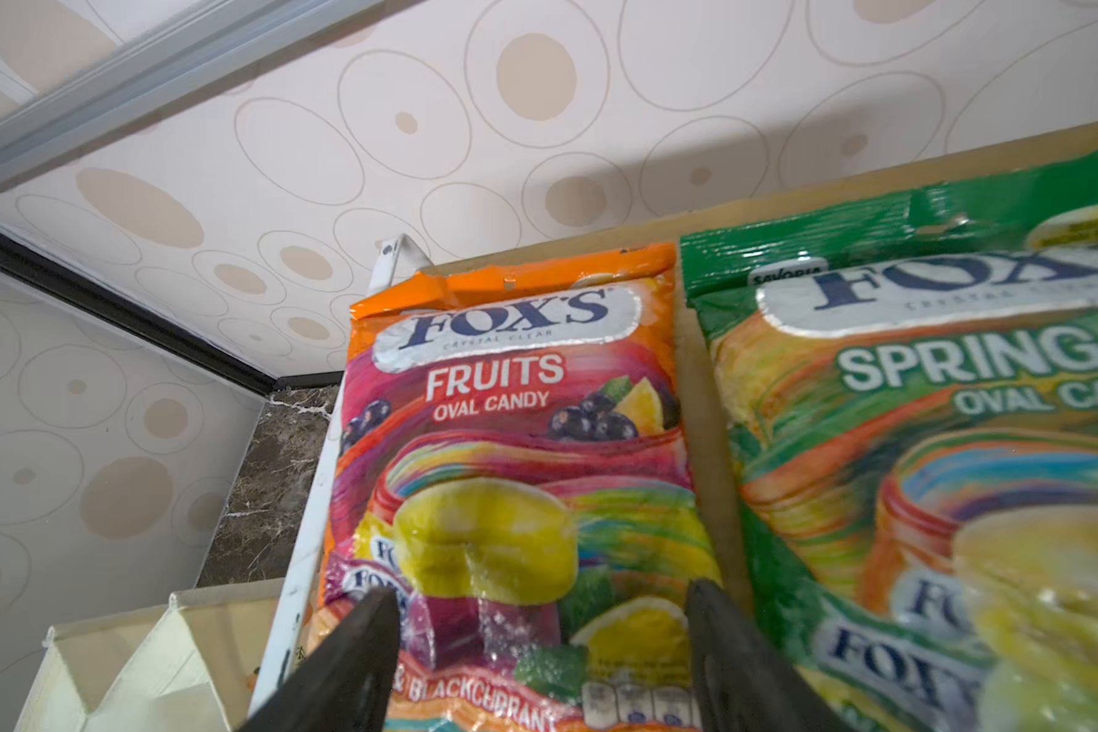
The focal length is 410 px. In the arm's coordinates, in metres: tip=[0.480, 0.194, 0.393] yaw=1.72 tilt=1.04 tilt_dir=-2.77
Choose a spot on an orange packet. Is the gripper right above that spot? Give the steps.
Orange packet: pixel (514, 398)
Going straight down, the gripper lands at: (548, 606)
Offset right in the picture ~ -0.008 m
Offset up in the picture ~ 0.052 m
Picture right, in the arm's axes = (cos(yaw), sin(yaw)) = (cos(1.72), sin(1.72)) = (-0.149, 0.989)
Picture up, in the arm's axes = (-sin(yaw), cos(yaw)) = (-0.989, -0.149)
Move = offset right * picture right + offset up * picture up = -0.008 * (-0.149, 0.989) + 0.052 * (-0.989, -0.149) = (-0.050, -0.016) m
Target = tip + move = (0.480, 0.194) + (-0.050, -0.016) = (0.430, 0.178) m
Distance to move = sqrt((-0.050)**2 + (-0.016)**2) = 0.052 m
Lined up (within 0.02 m)? 0.052 >= 0.02, so no
